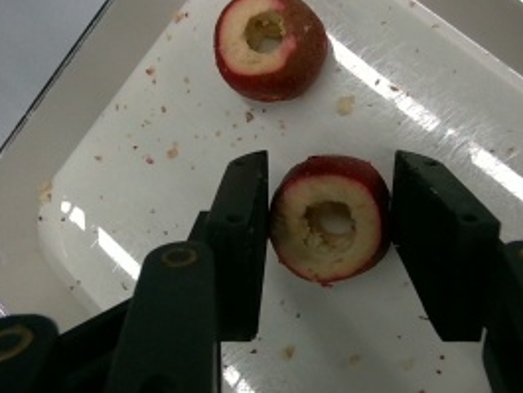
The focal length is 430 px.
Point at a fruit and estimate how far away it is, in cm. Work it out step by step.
Location: (271, 42)
Edge pixels: (216, 44), (326, 44)
Size in the image = 326 - 216 = 110 px
Physical size: about 2.8 cm
Distance from the camera = focal length * physical size / size in the image = 430 * 2.8 / 110 = 10.9 cm
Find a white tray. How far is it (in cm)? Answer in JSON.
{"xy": [484, 89], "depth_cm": 10.9}
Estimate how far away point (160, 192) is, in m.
0.130
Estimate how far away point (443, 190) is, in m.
0.076
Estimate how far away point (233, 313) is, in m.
0.072
